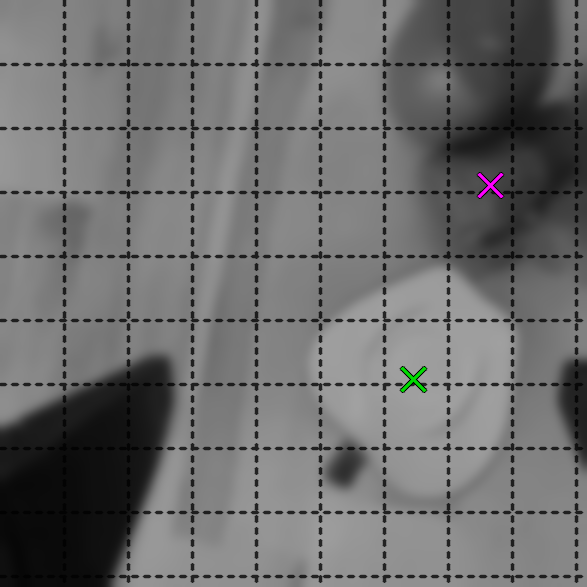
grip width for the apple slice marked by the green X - 0.056 metres
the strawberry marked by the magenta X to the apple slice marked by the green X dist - 0.055 metres
